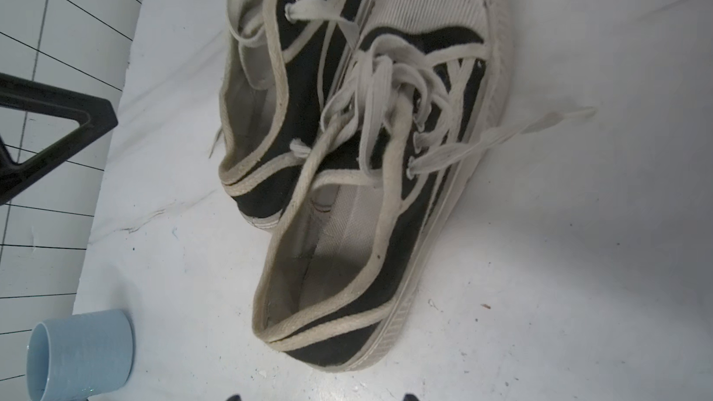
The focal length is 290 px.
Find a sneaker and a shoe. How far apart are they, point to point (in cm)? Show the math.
Sneaker: at (413, 110), depth ≈ 14.7 cm
Shoe: at (294, 25), depth ≈ 17.5 cm
Offset across the image ≈ 8.6 cm
Depth offset = 17.5 - 14.7 = 2.8 cm
Total distance = sqrt(offset across the image^2 + depth offset^2) = sqrt(8.6^2 + 2.8^2) = 9.0 cm
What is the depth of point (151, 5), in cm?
46.7
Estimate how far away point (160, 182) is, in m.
0.39
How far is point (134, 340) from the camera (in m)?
0.39
